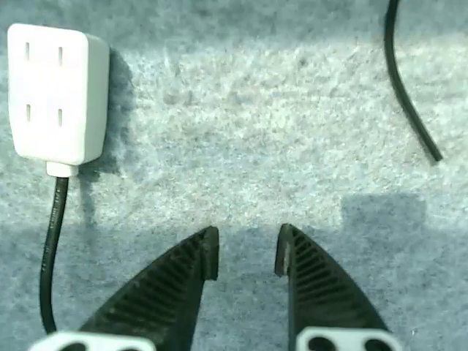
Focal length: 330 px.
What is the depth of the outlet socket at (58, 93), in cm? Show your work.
Actual size ≈ 4.8 cm
Edges: (58, 28), (58, 162)
Apparent size = 162 − 28 = 134 px
Distance = focal length × actual size ÷ apparent size = 330 × 4.8 ÷ 134 = 11.8 cm
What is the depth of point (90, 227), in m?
0.155
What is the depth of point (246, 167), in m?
0.144
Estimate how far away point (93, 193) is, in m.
0.150
